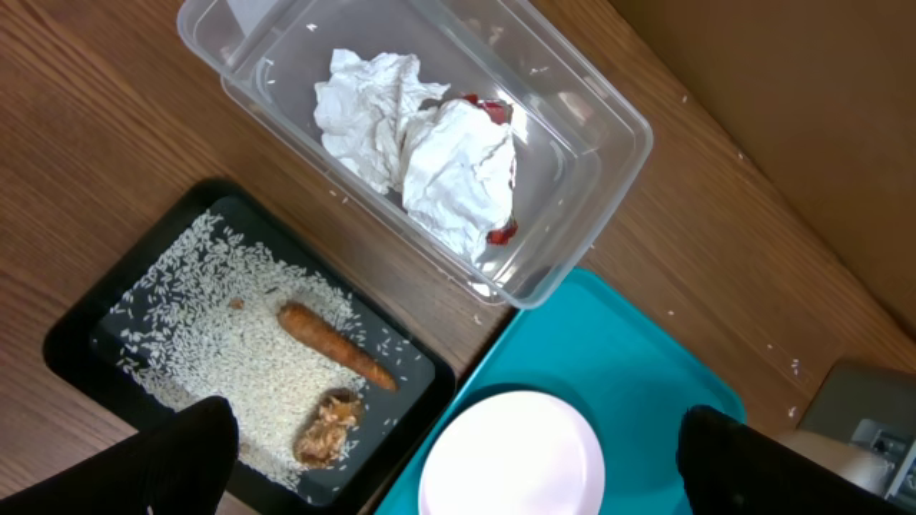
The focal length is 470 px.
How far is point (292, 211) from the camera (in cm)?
40.4
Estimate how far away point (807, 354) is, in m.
0.553
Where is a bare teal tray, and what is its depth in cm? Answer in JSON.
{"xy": [583, 351], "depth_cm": 47.5}
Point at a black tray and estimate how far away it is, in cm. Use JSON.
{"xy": [80, 342], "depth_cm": 36.2}
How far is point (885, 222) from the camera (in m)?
0.471
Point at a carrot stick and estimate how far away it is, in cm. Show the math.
Position in the image: (304, 324)
Opposite edges: (280, 308), (395, 390)
Apparent size = √((395 − 280)² + (390 − 308)²) = 141 px
Physical size ≈ 12.2 cm
Distance from the camera = focal length × physical size / apparent size = 470 × 12.2 / 141 = 40.7 cm
